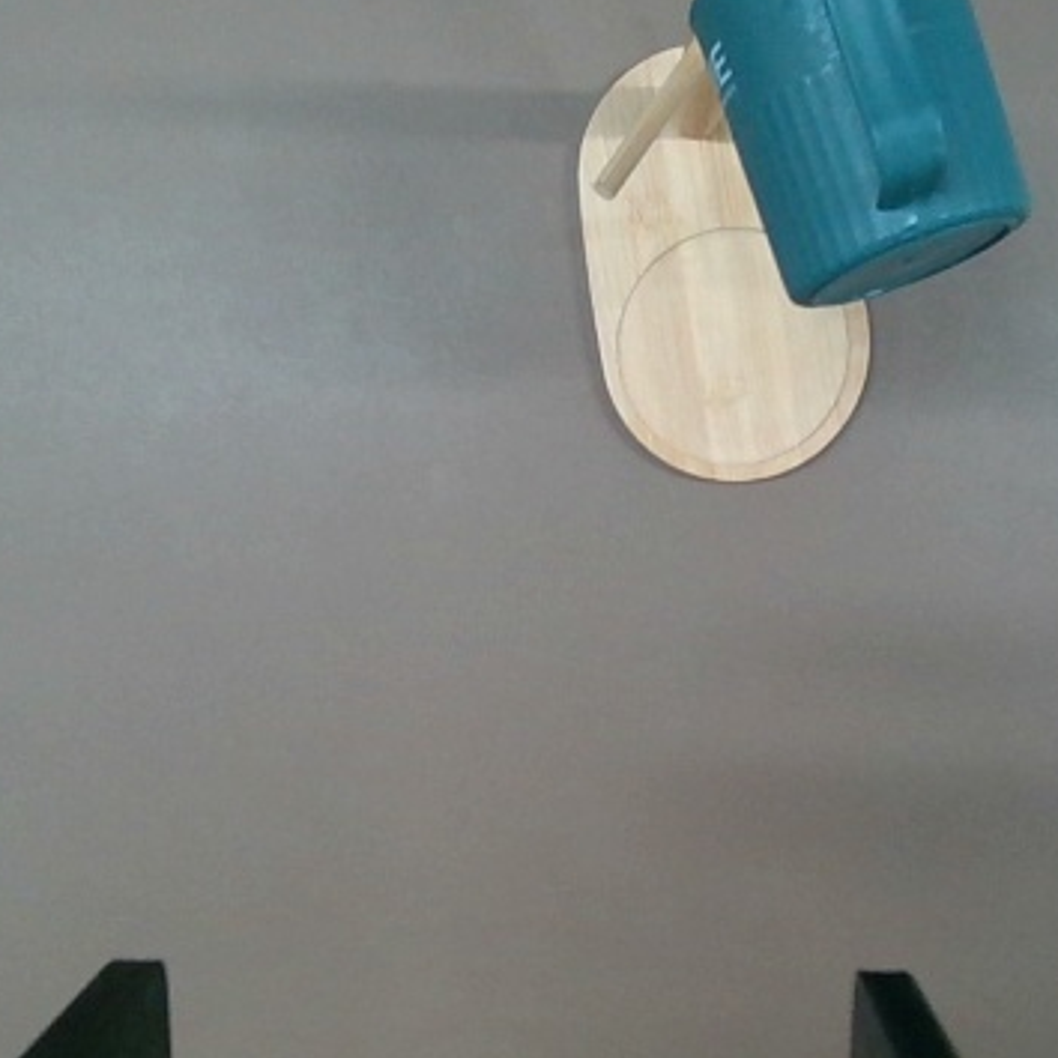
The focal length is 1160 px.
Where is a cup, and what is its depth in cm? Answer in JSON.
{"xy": [838, 34], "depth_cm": 31.1}
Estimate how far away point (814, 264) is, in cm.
33.8
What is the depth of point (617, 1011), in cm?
64.5
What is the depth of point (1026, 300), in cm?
59.9
